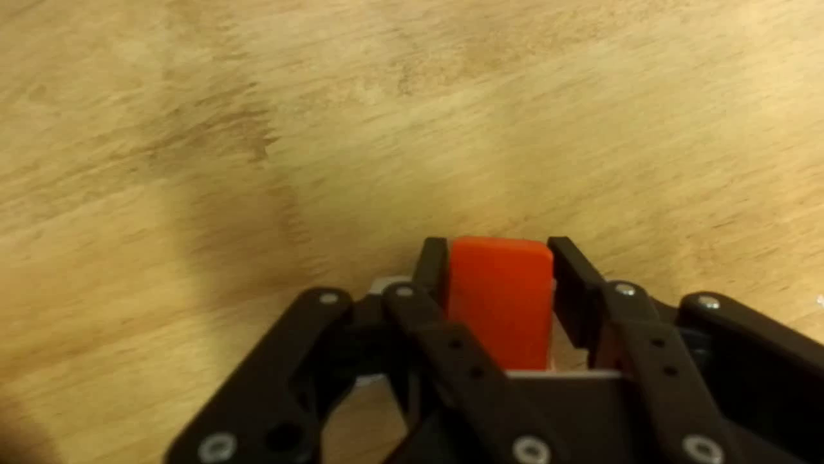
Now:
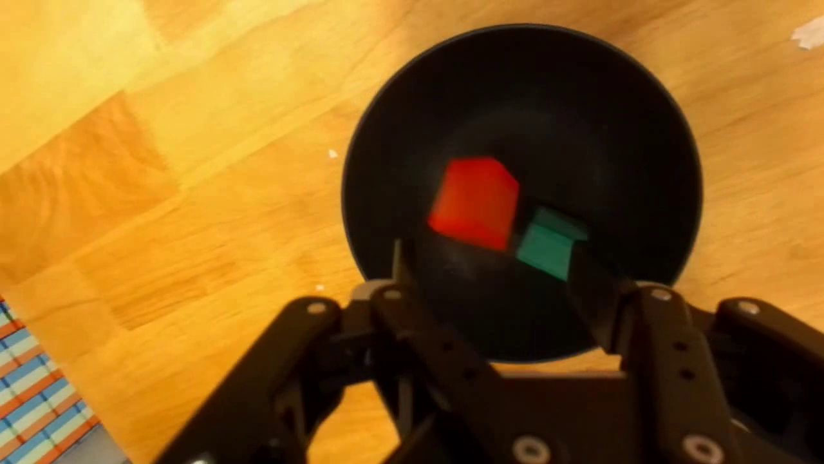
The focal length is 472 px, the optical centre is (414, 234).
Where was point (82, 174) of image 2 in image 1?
out of view
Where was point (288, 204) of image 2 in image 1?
out of view
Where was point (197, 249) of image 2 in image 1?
out of view
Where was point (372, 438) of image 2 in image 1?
out of view
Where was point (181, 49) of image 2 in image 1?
out of view
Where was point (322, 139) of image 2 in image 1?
out of view
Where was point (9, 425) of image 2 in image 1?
out of view
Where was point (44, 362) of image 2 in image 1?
out of view
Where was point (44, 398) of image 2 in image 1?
out of view
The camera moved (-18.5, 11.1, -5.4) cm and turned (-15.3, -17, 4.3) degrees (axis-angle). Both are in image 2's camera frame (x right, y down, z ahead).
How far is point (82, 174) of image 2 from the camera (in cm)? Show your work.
In image 1: out of view, so can't triangulate
Estimated depth ~ 34.4 cm
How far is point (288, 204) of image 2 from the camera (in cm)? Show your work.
In image 1: out of view, so can't triangulate
Estimated depth ~ 32.2 cm
